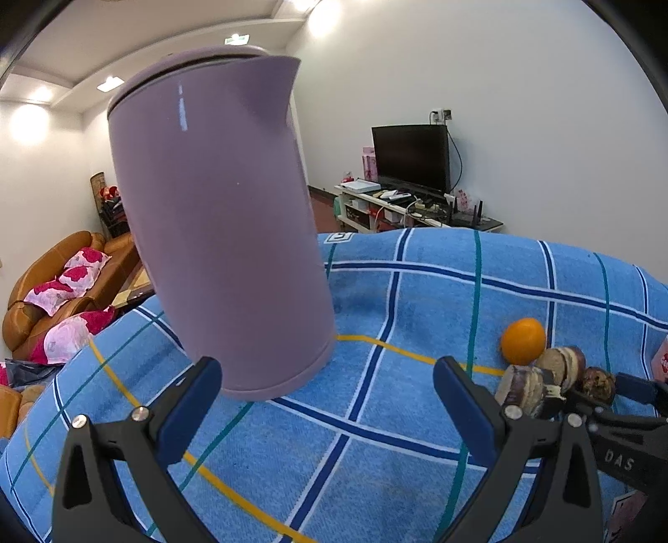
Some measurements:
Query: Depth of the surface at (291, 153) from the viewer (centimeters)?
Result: approx. 13.5 centimeters
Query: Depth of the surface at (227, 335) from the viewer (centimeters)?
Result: approx. 14.7 centimeters
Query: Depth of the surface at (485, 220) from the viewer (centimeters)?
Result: approx. 123.7 centimeters
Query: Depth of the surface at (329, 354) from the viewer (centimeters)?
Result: approx. 20.4 centimeters
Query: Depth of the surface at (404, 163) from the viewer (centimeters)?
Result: approx. 162.8 centimeters
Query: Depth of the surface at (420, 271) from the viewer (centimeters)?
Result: approx. 22.1 centimeters
